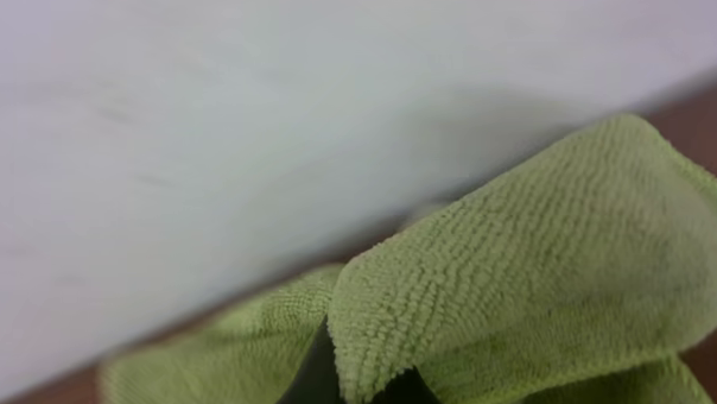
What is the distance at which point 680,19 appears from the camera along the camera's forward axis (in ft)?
0.554

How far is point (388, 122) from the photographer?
0.546 ft

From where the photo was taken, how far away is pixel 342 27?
0.441 feet

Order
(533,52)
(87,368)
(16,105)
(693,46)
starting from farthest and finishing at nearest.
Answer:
(87,368) > (693,46) > (533,52) > (16,105)

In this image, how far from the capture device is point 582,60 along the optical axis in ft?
0.558

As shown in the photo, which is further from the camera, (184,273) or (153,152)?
(184,273)

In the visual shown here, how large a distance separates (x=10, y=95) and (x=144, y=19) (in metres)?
0.052

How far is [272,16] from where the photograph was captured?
4.95 inches

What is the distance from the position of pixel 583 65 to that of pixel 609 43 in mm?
13

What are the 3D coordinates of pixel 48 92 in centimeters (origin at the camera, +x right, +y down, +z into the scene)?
(-10.3, -3.6, 12.4)

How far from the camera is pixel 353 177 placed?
0.183m

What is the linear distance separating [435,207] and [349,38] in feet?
0.347

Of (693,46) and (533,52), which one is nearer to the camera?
(533,52)

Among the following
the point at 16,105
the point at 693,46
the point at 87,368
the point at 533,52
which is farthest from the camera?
the point at 87,368

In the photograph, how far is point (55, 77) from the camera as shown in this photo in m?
0.122

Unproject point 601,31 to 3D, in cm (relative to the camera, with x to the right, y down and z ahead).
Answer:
(10.2, -7.2, 16.2)

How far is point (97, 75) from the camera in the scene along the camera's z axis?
12.4cm

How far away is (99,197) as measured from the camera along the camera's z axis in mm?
155

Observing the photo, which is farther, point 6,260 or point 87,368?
point 87,368

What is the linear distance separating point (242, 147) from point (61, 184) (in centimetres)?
7.1

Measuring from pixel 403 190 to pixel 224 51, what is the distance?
10.6 centimetres

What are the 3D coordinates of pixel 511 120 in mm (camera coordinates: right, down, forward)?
(72, -39, 184)

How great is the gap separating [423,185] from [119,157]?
0.448 ft
